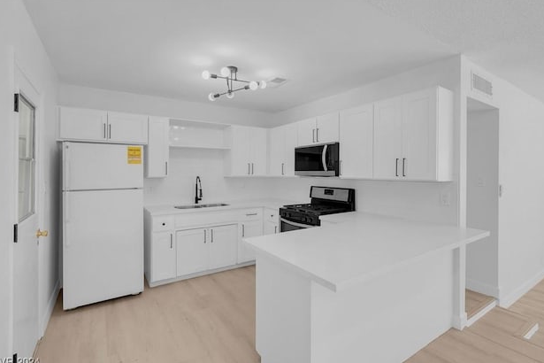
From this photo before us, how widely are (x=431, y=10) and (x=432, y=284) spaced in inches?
78.9

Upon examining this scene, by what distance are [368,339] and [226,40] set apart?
94.0 inches

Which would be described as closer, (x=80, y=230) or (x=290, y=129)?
(x=80, y=230)

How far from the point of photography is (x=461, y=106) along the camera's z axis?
2539mm

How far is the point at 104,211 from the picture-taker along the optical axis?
304 cm

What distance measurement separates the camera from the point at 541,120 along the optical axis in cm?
395

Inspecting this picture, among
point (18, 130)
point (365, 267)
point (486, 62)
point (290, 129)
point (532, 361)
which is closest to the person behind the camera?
point (365, 267)

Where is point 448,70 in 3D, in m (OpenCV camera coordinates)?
(1.60, -1.01, 2.65)

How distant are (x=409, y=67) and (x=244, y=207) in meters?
2.65

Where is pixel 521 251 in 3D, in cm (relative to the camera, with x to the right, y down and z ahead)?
(300, 83, 347)

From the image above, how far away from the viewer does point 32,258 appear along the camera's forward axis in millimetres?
2105

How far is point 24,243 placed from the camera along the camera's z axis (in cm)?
189

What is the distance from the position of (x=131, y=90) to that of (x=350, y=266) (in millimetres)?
3527

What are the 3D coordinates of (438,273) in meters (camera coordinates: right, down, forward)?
(1.37, 0.76, 2.38)

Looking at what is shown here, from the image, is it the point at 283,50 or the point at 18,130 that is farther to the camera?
the point at 283,50

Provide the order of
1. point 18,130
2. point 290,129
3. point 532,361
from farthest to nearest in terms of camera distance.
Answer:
point 290,129 > point 532,361 > point 18,130

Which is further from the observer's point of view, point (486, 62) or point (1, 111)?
point (486, 62)

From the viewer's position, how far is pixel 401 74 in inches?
120

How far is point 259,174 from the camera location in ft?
15.0

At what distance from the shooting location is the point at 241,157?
442 centimetres

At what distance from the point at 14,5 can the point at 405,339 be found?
3274 mm

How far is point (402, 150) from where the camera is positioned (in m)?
2.67

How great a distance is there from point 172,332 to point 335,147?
97.1 inches
